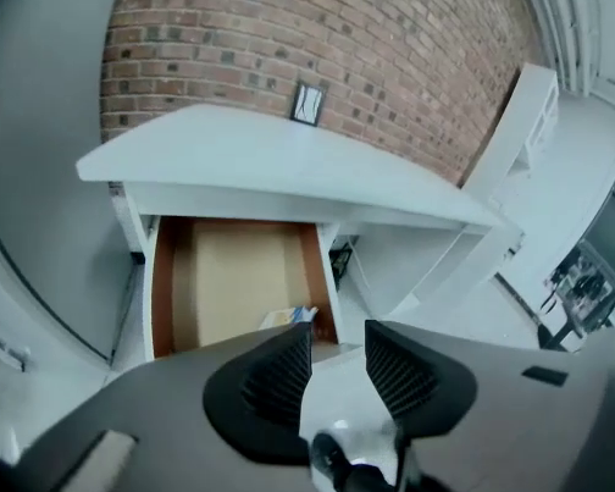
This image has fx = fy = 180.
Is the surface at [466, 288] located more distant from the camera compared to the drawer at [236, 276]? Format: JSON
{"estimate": true}
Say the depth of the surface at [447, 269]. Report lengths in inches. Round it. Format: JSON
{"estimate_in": 33}
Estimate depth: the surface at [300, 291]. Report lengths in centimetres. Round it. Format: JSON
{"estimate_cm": 41}
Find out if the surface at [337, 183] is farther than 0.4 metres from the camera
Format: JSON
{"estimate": false}
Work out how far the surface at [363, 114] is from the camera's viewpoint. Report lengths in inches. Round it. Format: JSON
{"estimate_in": 27}
